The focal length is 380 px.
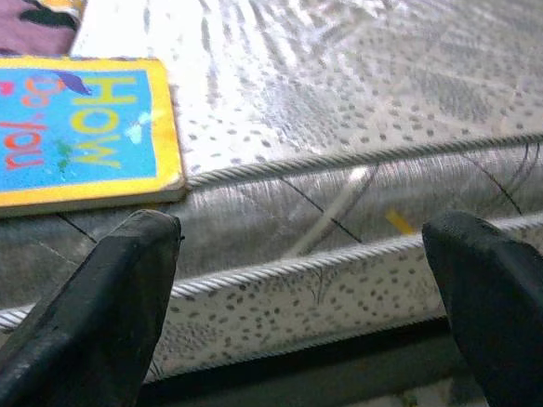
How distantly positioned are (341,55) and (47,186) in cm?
31.8

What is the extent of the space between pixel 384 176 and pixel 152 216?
0.214m

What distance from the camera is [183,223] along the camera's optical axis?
0.795 feet

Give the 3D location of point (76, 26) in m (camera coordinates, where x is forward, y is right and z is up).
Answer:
(0.435, -0.224, 0.203)

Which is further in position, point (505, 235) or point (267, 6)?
point (267, 6)

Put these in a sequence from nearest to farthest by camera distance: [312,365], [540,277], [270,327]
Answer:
[540,277]
[270,327]
[312,365]

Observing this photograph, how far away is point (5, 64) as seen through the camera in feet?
0.958

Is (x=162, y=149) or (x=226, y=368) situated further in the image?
(x=226, y=368)

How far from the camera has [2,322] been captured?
23.8 centimetres

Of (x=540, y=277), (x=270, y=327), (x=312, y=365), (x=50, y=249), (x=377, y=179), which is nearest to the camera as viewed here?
(x=540, y=277)

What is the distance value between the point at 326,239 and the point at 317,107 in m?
0.120

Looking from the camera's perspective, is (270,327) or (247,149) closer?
(247,149)

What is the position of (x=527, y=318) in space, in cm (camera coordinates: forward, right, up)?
(6.3, 4.3, -1.9)

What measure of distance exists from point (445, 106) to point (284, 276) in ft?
0.681

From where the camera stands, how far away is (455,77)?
0.376 metres

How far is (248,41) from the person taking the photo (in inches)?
17.03

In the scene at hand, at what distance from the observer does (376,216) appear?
274 mm

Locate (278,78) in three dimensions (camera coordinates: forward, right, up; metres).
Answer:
(0.363, 0.007, 0.120)

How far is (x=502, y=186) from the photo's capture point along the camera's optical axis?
29.2 cm

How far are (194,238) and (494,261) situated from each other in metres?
0.198

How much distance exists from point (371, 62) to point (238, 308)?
0.284 m

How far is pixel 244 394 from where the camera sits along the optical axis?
0.381 m

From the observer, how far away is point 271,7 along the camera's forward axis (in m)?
0.528
